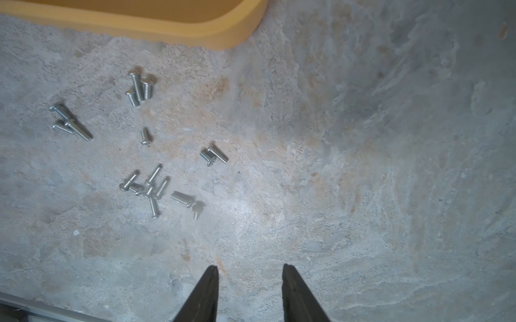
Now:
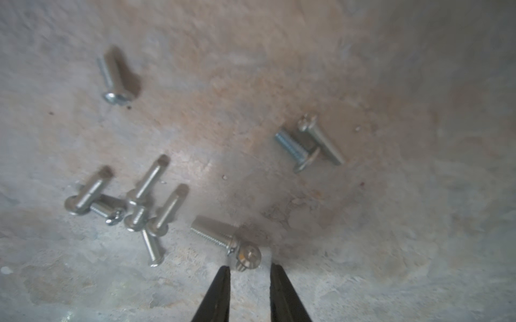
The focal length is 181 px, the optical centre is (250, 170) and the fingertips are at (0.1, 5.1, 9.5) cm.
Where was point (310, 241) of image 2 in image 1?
[226, 202]
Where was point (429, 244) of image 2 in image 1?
[277, 200]
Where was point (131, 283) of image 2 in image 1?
[141, 236]
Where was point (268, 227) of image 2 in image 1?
[206, 195]
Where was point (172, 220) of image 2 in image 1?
[163, 194]
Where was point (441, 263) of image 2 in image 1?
[288, 210]
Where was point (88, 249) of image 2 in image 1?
[122, 214]
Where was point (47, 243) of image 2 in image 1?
[102, 212]
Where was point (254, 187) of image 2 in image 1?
[197, 175]
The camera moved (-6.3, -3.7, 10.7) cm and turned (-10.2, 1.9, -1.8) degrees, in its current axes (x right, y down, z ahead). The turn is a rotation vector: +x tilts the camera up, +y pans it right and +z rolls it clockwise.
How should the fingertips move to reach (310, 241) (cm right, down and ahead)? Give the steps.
In image 1: (226, 202)
Lens distortion: small
With the camera's turn undone = (226, 202) rotated by (10.2, -1.9, 1.8) degrees = (220, 169)
Disparity in x = 220 − 310 = -90 px
Pixels from centre = 220 − 250 = -30 px
Depth = (focal length × move right − pixels from centre × move ahead) / disparity = (181 × (-6.3) − (-30) × 10.7) / (-90) = (-1140.3 − (-321)) / (-90) = -819.3 / (-90) = 9.1 cm
Right of the camera ≈ 3.0 cm
Down from the camera ≈ 3.3 cm
From the fingertips = (right, down, depth) − fingertips = (3.0, 3.3, 9.1) − (0.1, 5.1, 9.5) = (2.9, -1.8, -0.4) cm
Is that point where the fingertips would close? maybe
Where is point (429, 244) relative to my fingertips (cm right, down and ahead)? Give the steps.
In image 1: (277, 200)
Lens distortion: small
With the camera's turn undone = (277, 200) rotated by (10.2, -1.9, 1.8) degrees = (270, 168)
Disparity in x = 270 − 429 = -159 px
Pixels from centre = 270 − 250 = 20 px
Depth = (focal length × move right − pixels from centre × move ahead) / disparity = (181 × (-6.3) − 20 × 10.7) / (-159) = (-1140.3 − 214) / (-159) = -1354.3 / (-159) = 8.5 cm
Right of the camera ≈ 8.4 cm
Down from the camera ≈ 3.3 cm
From the fingertips = (right, down, depth) − fingertips = (8.4, 3.3, 8.5) − (0.1, 5.1, 9.5) = (8.3, -1.8, -1.0) cm
Is that point where the fingertips would close? no
